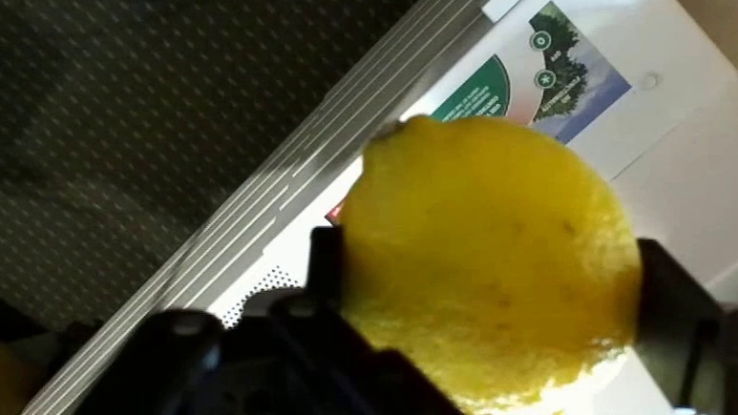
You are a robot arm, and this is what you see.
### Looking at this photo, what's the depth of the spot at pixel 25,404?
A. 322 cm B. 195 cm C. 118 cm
C

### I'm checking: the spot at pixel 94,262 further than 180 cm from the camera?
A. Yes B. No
B

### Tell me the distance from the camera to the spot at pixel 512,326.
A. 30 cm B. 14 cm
B

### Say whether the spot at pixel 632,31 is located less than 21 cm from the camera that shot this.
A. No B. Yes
A

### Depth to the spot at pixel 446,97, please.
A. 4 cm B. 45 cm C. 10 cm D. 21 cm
B

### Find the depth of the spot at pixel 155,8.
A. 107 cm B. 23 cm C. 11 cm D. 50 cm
A

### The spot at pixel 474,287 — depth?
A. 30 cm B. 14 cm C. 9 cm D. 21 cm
B

